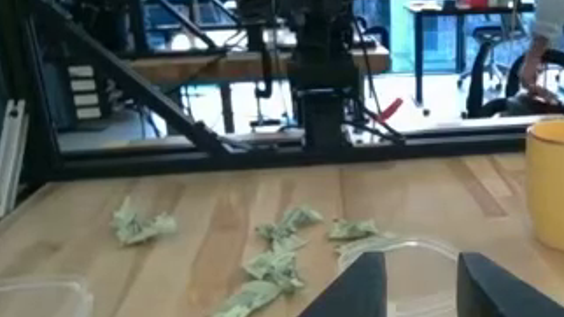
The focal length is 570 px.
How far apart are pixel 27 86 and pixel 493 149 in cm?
58.7

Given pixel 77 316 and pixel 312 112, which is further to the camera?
pixel 312 112

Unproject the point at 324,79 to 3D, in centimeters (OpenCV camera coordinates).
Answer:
(5.6, -9.7, 71.6)

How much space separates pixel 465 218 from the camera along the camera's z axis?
1.834 ft

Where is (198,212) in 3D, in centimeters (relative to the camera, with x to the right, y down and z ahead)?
(-8.6, 5.9, 63.8)

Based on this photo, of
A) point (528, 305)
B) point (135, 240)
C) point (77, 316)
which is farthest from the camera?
point (135, 240)

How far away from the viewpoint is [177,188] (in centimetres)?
72.1

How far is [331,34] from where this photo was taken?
0.69 m

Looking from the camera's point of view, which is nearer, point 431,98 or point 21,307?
point 21,307

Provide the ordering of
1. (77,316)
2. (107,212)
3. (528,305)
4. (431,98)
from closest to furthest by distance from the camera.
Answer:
(528,305) → (77,316) → (107,212) → (431,98)

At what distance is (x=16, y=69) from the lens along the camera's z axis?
73.0 cm

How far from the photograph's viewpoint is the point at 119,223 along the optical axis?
0.59 metres

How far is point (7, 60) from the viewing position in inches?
28.61

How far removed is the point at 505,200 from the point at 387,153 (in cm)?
20.1

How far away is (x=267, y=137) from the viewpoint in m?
0.82

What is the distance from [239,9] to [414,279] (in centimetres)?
30.5

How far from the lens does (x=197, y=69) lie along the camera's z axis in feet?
5.67

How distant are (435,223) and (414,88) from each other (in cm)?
369.9

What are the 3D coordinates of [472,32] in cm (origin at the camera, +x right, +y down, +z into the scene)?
(137.7, -91.5, 401.2)

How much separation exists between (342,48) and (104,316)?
410 millimetres

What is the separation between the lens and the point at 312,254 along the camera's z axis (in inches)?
20.38

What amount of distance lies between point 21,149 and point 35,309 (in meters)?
0.31

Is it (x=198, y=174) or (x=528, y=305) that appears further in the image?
(x=198, y=174)
